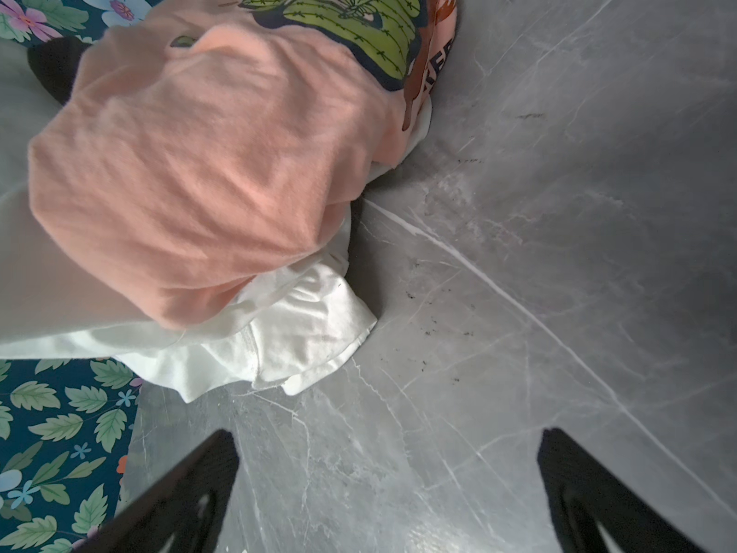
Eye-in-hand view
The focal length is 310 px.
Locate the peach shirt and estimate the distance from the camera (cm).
<209, 182>, 13.9 centimeters

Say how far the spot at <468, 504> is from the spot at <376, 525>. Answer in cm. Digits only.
7.4

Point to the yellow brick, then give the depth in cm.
no yellow brick in view

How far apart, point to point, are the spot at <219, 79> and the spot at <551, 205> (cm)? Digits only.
18.2

